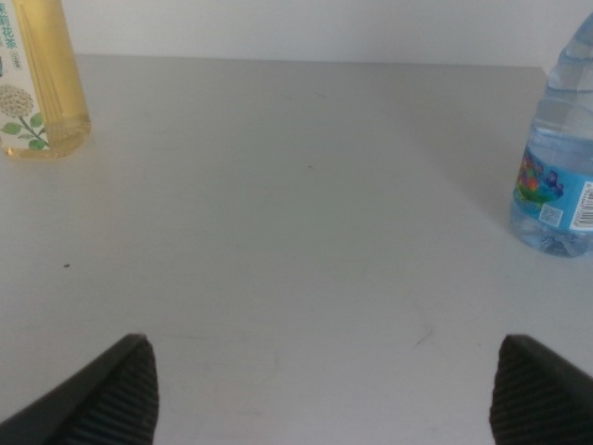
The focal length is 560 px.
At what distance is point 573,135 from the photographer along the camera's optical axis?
0.301 metres

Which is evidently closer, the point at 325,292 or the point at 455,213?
the point at 325,292

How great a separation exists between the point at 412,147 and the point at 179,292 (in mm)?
235

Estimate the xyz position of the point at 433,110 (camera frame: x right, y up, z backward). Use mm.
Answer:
(126, 103, -516)

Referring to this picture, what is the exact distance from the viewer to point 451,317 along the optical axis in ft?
0.991

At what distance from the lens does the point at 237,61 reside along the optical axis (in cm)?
61.6

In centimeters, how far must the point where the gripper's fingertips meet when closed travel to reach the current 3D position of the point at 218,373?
16.6

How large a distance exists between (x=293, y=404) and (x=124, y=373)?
0.172 m

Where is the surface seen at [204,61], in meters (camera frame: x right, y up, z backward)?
(-0.100, 0.175, -0.609)

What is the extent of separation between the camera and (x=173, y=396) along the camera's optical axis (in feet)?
0.860

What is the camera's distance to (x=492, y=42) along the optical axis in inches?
23.43

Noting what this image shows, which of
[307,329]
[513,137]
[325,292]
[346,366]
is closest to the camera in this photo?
[346,366]

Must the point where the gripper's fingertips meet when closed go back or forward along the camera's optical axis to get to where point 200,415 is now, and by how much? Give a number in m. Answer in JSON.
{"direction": "forward", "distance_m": 0.135}

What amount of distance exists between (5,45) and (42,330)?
0.207 meters

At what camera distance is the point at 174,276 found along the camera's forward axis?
1.088ft

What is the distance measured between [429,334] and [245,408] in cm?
10.3

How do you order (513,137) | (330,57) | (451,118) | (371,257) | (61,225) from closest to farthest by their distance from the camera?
(371,257)
(61,225)
(513,137)
(451,118)
(330,57)

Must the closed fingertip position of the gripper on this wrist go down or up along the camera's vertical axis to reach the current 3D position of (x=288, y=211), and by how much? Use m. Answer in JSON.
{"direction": "up", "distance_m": 0.039}

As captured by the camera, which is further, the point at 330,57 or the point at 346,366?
the point at 330,57

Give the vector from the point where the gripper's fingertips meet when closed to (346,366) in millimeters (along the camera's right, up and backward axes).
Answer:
(17, -39, -157)

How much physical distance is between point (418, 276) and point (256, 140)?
0.203m

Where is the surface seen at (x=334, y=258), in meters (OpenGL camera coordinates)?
(0.023, -0.022, -0.343)

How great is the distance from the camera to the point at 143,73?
22.86 inches

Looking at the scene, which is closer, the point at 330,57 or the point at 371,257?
the point at 371,257

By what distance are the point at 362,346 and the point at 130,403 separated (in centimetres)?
19.8

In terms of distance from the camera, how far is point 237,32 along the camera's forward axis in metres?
0.601

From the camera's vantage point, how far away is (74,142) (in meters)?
0.450
